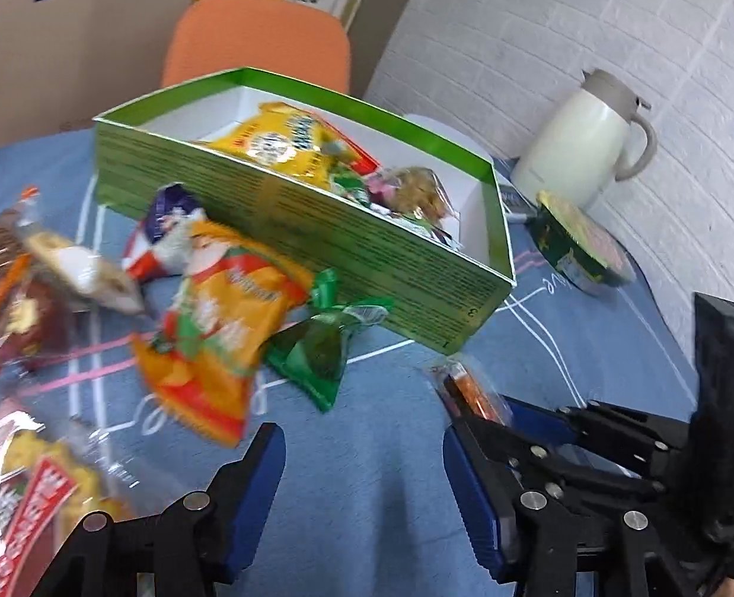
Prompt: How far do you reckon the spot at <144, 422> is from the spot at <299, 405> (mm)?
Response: 76 mm

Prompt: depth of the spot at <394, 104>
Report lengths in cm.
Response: 93.5 cm

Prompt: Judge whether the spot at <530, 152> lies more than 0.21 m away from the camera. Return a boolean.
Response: true

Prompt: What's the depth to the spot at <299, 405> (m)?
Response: 0.170 m

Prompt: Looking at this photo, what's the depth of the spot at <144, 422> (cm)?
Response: 13.4 cm

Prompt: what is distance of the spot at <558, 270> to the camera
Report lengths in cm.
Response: 39.1 cm

